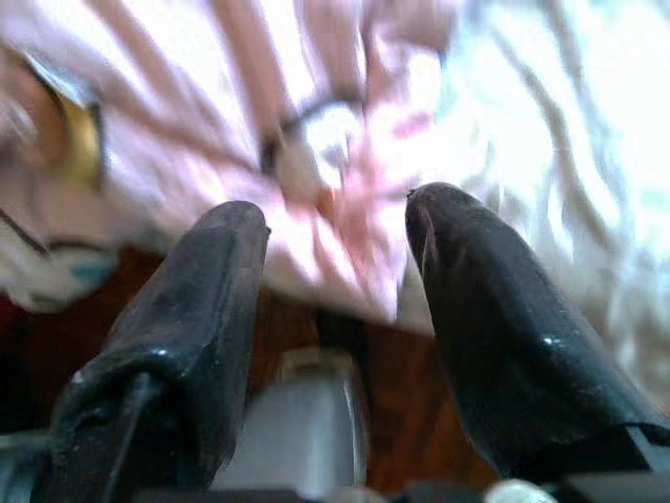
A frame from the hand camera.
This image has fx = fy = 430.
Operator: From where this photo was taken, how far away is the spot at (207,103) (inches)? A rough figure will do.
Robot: 8 in
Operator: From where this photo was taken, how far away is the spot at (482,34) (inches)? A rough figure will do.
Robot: 10 in
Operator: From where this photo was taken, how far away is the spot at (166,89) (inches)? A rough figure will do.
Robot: 8 in
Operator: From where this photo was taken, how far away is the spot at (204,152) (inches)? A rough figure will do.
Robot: 8 in
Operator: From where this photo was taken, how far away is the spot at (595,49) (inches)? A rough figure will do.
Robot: 9 in
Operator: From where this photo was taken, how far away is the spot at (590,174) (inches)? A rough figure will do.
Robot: 10 in
